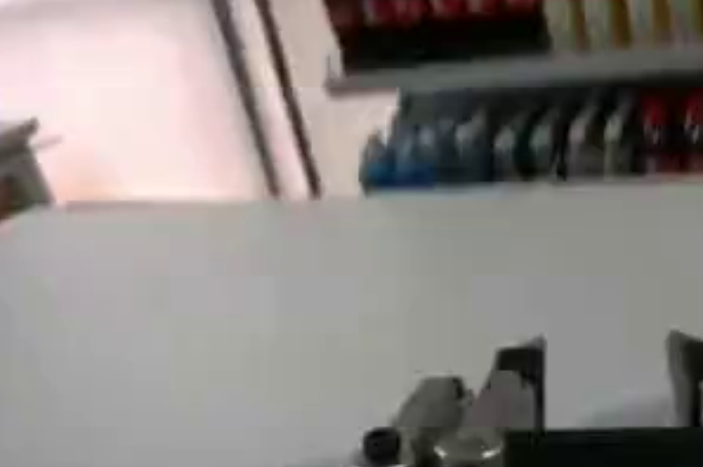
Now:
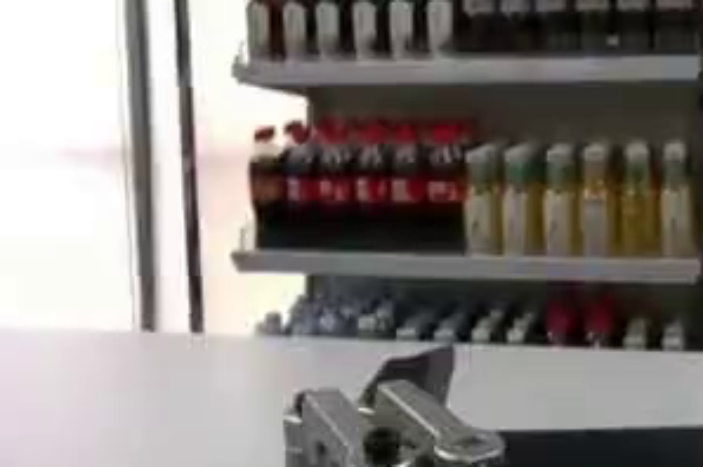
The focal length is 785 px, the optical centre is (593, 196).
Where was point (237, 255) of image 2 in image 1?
[327, 85]
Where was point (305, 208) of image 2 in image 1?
[384, 28]
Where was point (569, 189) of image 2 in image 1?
out of view
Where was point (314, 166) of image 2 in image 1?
out of view
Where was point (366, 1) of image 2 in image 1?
out of view
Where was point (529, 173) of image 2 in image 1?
out of view
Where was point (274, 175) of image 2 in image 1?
out of view
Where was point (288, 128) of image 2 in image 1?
out of view
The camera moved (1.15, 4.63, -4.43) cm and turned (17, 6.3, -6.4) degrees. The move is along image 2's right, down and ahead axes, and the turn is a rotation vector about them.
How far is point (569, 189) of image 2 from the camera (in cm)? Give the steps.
In image 1: out of view, so can't triangulate
Depth ≈ 142.3 cm
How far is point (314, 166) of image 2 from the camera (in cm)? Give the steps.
In image 1: out of view, so can't triangulate
Depth ≈ 148.7 cm
